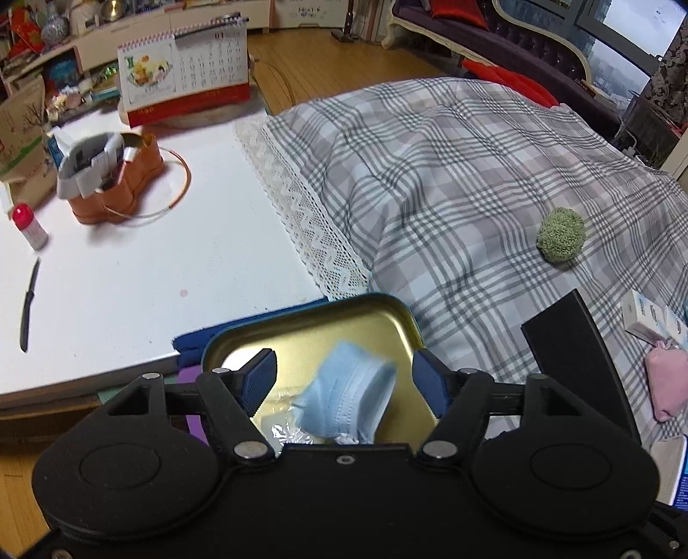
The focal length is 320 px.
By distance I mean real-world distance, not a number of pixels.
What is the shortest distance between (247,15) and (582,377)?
2448mm

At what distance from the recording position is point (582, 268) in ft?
1.052

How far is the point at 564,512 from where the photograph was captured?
34mm

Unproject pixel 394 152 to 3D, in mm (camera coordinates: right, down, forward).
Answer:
(61, -166, 393)

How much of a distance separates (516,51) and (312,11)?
1541mm

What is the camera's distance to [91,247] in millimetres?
348

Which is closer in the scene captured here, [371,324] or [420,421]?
[420,421]

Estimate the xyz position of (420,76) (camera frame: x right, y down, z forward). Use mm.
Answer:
(413, -1150, 1522)

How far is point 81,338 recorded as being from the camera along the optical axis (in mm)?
281

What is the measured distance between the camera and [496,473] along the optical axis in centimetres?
5.0

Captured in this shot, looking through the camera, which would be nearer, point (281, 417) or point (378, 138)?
point (281, 417)

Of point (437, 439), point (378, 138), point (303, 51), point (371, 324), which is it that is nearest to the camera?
point (437, 439)

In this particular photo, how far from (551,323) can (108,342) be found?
0.455m

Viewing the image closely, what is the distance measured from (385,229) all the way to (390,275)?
4.7 cm

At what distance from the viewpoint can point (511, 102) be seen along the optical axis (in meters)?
0.480

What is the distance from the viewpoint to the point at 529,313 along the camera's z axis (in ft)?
0.899

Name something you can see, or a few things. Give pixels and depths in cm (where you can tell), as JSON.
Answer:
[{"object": "black case", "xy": [576, 357], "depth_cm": 21.6}, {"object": "green fuzzy ball", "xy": [561, 234], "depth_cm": 28.3}, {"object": "white table", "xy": [129, 267], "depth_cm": 34.2}, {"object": "blue face mask", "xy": [348, 404]}, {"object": "knife", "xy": [26, 310]}, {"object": "gold metal tray", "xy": [387, 314], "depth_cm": 32.0}]

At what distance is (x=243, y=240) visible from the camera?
1.267 ft
